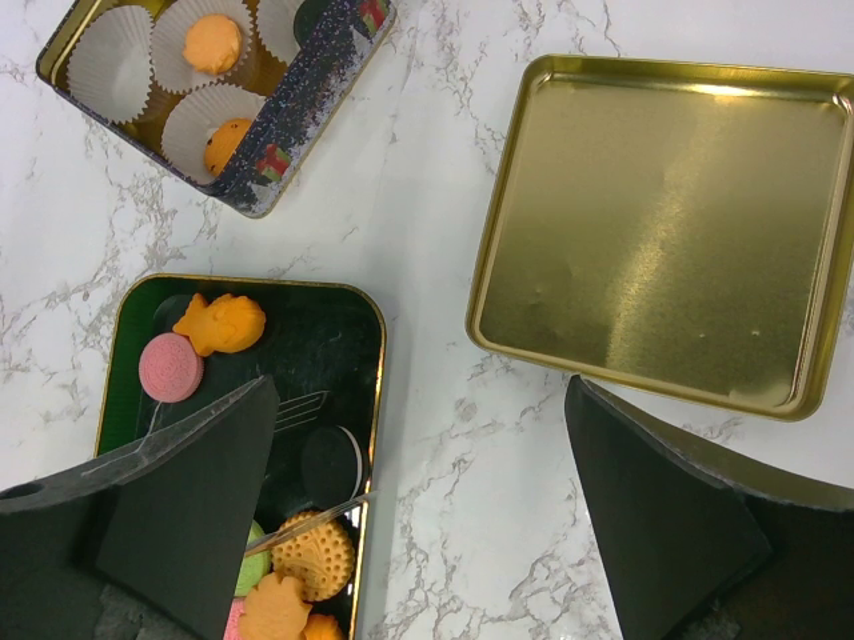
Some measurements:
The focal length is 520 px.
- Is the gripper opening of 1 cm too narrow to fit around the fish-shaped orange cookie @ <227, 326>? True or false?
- True.
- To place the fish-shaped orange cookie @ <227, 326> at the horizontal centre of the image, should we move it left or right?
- Right.
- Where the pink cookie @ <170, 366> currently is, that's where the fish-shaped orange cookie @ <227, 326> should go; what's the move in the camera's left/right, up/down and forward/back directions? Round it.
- Left by 4 cm, then down by 3 cm, then forward by 2 cm.
